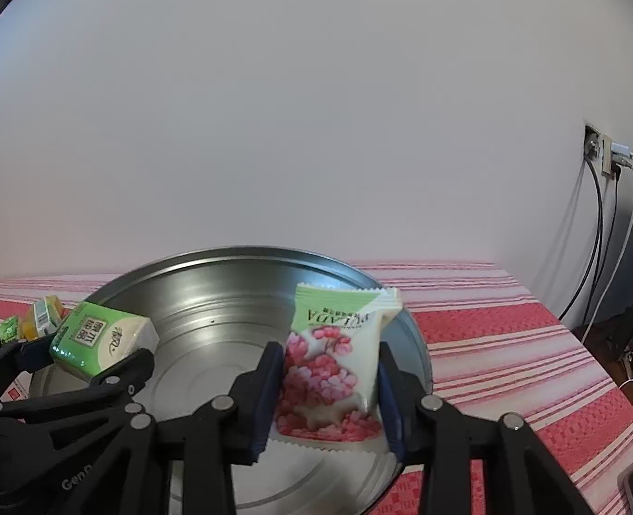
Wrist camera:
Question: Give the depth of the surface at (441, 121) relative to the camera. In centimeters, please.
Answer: The distance from the camera to the surface at (441, 121) is 31.5 centimetres.

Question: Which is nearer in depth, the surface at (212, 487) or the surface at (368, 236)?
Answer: Of the surface at (212, 487) and the surface at (368, 236), the one in front from the camera's view is the surface at (212, 487).

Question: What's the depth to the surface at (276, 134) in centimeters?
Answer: By my estimate, the surface at (276, 134) is 31.2 centimetres from the camera.

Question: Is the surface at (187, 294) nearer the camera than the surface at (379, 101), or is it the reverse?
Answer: Of the two, the surface at (187, 294) and the surface at (379, 101), the one nearest the camera is the surface at (187, 294).

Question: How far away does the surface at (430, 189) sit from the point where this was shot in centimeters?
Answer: The surface at (430, 189) lies at roughly 35.7 centimetres from the camera.

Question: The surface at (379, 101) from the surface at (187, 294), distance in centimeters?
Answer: A straight line from the surface at (379, 101) to the surface at (187, 294) would be 30.4 centimetres long.

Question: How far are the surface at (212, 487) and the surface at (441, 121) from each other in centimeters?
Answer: The 3D distance between the surface at (212, 487) and the surface at (441, 121) comes to 40.1 centimetres.

